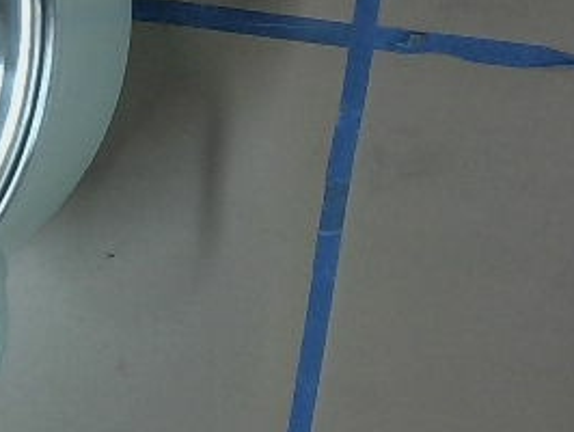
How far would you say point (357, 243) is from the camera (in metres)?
0.431

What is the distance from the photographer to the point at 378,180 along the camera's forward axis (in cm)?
42.4

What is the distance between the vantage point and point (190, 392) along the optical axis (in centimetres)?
44.9

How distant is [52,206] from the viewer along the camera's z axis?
0.347 m

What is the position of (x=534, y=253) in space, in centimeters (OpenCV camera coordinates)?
(10.1, 1.5, 43.0)

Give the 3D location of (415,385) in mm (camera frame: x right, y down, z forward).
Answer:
(54, 72, 445)

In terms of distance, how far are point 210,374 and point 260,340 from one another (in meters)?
0.027

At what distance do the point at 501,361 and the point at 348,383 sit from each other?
6.5 centimetres

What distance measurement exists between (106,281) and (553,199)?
191 millimetres

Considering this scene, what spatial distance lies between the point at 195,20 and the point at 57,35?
0.422 ft

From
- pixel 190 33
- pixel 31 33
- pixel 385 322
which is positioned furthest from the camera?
pixel 385 322

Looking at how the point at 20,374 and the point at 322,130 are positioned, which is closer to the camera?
the point at 322,130

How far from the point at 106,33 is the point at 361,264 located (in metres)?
0.153

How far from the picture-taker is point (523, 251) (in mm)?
430

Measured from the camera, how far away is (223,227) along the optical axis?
0.431 m

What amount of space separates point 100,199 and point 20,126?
0.139 meters

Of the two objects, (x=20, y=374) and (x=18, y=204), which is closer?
(x=18, y=204)

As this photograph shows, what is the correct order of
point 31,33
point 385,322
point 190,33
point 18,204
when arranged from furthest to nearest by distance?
point 385,322
point 190,33
point 18,204
point 31,33

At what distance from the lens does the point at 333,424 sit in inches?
17.73

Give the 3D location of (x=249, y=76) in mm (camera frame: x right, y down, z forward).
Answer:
(-16, -58, 415)

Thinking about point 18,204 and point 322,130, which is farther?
point 322,130

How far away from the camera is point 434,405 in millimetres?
447

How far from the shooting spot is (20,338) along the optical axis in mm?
445
